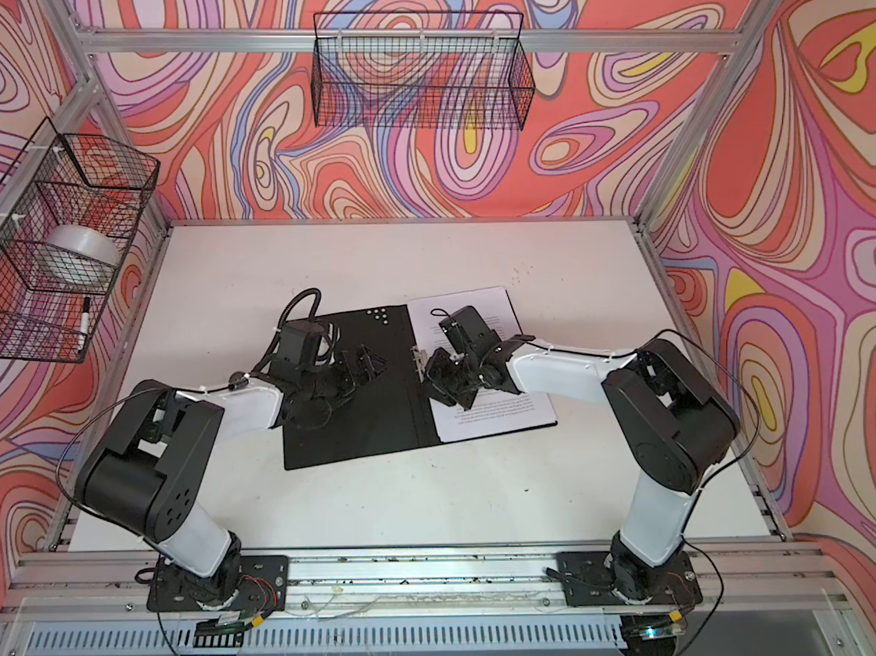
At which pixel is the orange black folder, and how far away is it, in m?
(394, 413), 0.916 m
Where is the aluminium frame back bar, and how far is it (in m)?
(492, 41), 0.904 m
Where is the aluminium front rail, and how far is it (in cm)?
(44, 582), 75.7 cm
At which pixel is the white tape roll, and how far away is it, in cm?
(78, 256), 70.9 cm
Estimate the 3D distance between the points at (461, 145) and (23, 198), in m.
0.823
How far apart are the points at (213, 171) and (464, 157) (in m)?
0.576
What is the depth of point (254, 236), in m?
1.247
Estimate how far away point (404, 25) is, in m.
0.931
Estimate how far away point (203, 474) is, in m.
0.498
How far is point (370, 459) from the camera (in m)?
0.877
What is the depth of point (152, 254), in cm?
122.7
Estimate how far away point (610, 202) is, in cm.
126.9
